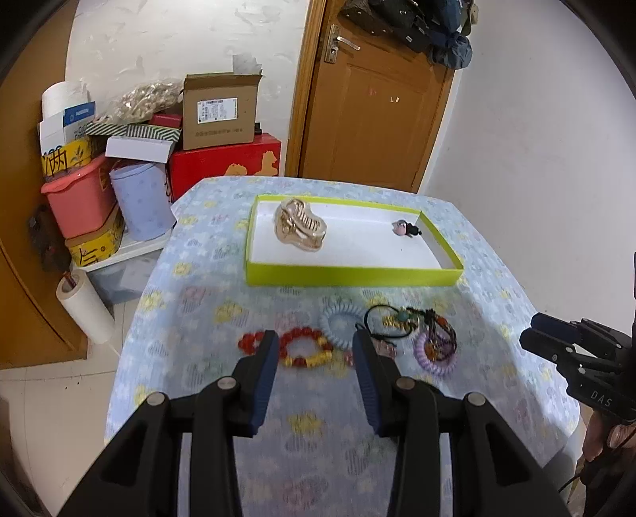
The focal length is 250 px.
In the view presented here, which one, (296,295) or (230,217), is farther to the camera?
(230,217)

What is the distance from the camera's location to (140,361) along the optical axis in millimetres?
171

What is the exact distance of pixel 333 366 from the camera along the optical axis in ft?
0.67

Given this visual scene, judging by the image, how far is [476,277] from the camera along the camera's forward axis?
336 mm

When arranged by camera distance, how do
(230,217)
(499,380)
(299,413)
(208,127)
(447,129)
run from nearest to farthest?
(299,413) < (499,380) < (230,217) < (208,127) < (447,129)

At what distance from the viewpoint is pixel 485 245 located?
42.2cm

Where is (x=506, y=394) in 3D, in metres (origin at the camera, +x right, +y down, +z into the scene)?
(0.220, 0.139, 0.190)

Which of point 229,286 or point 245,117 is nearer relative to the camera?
point 229,286

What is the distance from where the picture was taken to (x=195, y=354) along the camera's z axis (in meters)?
0.19

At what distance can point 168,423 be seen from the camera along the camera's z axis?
57 mm

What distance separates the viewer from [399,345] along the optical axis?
0.751 feet

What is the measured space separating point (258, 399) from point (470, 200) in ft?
5.02

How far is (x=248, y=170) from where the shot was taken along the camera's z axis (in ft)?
2.61

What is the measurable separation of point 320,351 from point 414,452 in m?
0.17

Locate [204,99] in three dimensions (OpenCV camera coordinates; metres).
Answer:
(-0.337, -0.531, 0.552)

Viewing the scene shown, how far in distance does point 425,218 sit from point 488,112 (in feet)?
3.99

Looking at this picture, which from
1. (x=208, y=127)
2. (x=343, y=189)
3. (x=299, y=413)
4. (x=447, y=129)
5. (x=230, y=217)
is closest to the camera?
(x=299, y=413)

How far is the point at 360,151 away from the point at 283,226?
0.98 metres

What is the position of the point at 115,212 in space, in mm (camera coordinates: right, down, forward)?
(-674, -202, 602)

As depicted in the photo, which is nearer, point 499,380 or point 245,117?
point 499,380

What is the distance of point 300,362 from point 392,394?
136 mm

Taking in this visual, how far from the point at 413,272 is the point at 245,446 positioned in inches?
9.82

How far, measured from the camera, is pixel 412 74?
84.4cm
